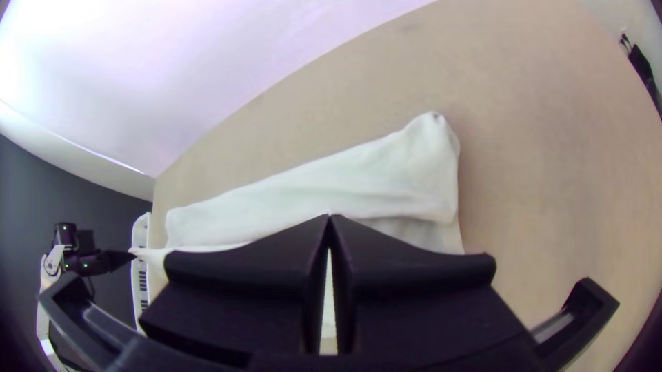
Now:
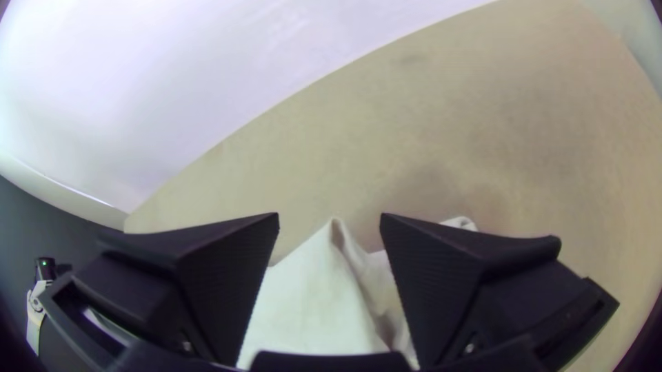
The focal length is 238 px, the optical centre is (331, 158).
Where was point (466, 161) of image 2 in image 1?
[443, 88]
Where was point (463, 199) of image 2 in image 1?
[441, 111]
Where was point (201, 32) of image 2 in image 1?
[249, 8]
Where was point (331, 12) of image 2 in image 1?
out of view
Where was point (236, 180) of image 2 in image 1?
[277, 117]
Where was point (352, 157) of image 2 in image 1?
[366, 90]
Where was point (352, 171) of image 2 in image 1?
[366, 98]
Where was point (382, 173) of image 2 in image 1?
[386, 98]
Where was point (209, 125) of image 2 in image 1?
[249, 86]
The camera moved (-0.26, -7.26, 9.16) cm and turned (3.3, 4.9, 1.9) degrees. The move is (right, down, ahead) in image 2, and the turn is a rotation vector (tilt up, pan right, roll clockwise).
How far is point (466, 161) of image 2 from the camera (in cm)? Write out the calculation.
Same point in image 1: (443, 88)
Lens distortion: too large to triangulate
Depth ≈ 16.8 cm
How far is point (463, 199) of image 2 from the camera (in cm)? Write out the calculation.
Same point in image 1: (441, 111)
Lens distortion: too large to triangulate
Depth ≈ 16.0 cm
